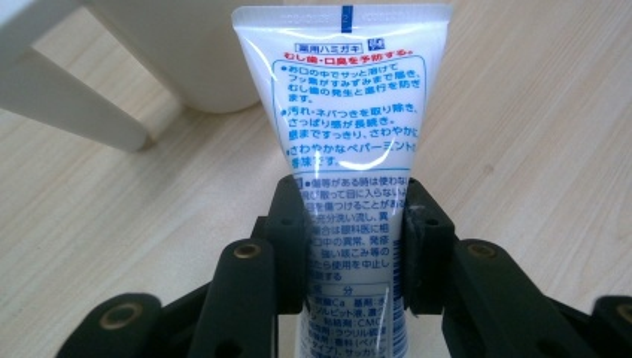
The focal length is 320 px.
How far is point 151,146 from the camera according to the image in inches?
6.82

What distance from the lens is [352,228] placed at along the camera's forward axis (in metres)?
0.085

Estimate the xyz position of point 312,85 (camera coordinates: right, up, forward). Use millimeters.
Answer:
(-1, 25, 86)

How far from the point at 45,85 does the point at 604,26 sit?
0.296 meters

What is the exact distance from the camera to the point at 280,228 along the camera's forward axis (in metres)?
0.076

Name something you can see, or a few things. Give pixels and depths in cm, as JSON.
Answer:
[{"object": "cup", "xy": [187, 52], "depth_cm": 11.7}, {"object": "white toothpaste tube", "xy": [351, 97], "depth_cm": 8.5}]

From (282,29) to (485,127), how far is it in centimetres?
14.9

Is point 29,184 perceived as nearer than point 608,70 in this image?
Yes

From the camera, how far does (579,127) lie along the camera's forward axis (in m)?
0.193

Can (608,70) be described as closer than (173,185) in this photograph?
No

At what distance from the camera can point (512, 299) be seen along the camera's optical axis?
5.7cm

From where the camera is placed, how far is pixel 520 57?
19.7 cm

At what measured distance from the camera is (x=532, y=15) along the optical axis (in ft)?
0.662

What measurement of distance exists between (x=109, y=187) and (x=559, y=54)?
0.899ft

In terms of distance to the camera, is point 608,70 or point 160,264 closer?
point 160,264

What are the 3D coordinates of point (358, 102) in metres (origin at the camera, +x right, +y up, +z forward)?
(0.011, 0.020, 0.085)

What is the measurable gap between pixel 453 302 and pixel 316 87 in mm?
62

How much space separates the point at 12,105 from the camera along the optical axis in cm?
9.8
